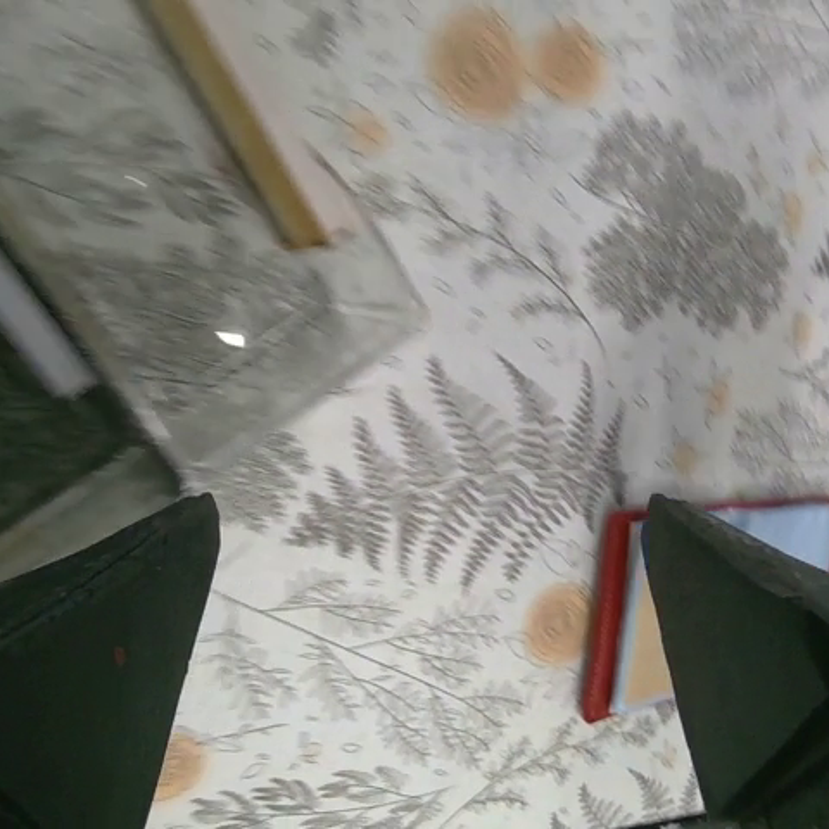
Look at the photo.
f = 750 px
Question: Where is the red cover at (612,579) left-right relative to the gripper fingers, and how far (centimeters)? No need to be exact. Reply in plain English.
Answer: It's 8cm to the right.

Question: How much reach is still needed along the approach axis to get level with the red cover at (612,579) (centimeters)? No need to be exact. Reply in plain English.
Answer: About 8cm along the axis.

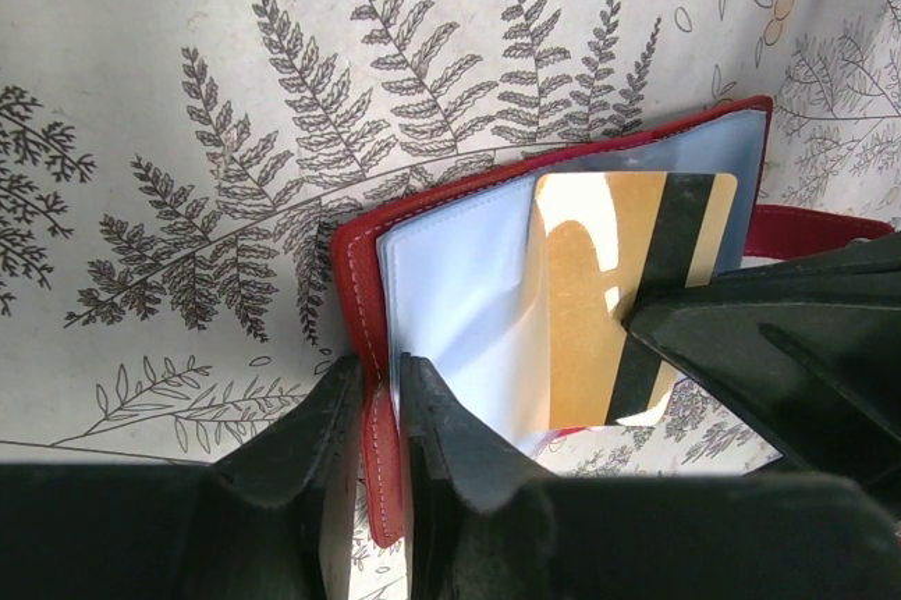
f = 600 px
Question: Where is the tan credit card at (628,226) left-right relative to the gripper fingers, and how far (centimeters)? No need to be exact. Reply in plain English.
Answer: It's 7cm to the right.

Question: How much reach is still needed along the approach axis to get level with the tan credit card at (628,226) (centimeters)? No need to be exact. Reply in plain English.
Answer: About 4cm along the axis.

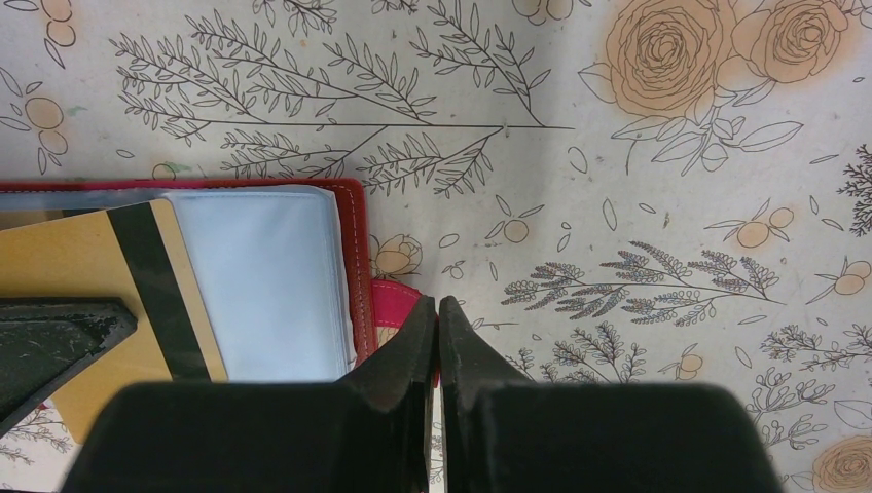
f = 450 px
Question: Where is the thin tan credit card at (110,252) left-right relative to the gripper fingers, and how far (centimeters)? No need to be exact. Reply in plain English.
Answer: It's 11cm to the left.

